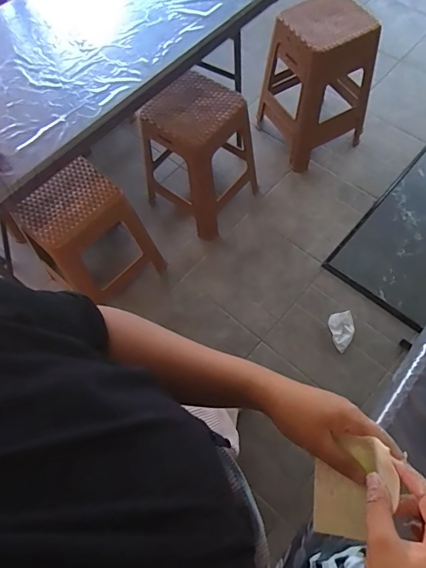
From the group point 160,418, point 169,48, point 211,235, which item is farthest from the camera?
point 211,235

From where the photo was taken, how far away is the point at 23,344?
260 millimetres

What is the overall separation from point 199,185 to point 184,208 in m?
0.153

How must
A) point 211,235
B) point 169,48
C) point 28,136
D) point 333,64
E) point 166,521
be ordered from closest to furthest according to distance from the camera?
1. point 166,521
2. point 28,136
3. point 169,48
4. point 333,64
5. point 211,235

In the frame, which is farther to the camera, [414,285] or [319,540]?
[414,285]

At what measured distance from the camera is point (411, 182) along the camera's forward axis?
1769 millimetres

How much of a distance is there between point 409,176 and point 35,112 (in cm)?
148.8

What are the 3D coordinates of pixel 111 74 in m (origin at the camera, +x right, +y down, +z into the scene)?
(-0.267, -0.553, 1.092)

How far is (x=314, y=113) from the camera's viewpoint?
66.69 inches

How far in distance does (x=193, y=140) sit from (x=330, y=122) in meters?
0.702

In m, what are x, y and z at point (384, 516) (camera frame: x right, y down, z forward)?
(0.138, 0.188, 0.334)

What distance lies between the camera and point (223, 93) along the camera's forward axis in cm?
143.7

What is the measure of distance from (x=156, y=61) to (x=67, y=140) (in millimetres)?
334

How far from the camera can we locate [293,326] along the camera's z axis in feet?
4.985

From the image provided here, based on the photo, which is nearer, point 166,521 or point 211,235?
point 166,521

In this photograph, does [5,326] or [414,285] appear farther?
[414,285]

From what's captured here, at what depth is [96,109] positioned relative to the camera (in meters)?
1.029

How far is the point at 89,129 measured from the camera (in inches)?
38.91

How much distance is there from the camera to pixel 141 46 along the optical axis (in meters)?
1.140

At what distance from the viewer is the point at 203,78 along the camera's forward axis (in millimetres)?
1476

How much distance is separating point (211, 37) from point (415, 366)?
996mm

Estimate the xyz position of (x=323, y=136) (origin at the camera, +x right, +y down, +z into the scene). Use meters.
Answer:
(0.469, -0.626, 1.752)

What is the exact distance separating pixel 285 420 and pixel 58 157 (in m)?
0.853
